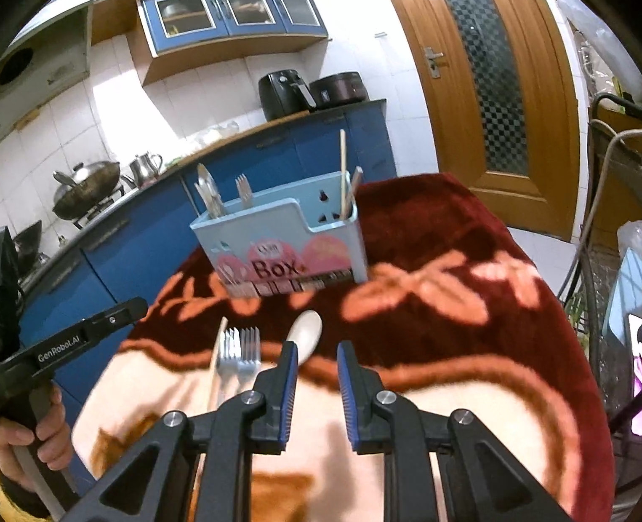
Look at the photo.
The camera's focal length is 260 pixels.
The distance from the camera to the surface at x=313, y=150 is 41 in.
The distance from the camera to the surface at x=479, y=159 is 45 in.
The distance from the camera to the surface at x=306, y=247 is 10 in.
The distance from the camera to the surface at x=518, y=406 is 4 in.
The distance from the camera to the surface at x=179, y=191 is 27 in.
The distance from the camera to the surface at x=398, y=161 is 60 in.
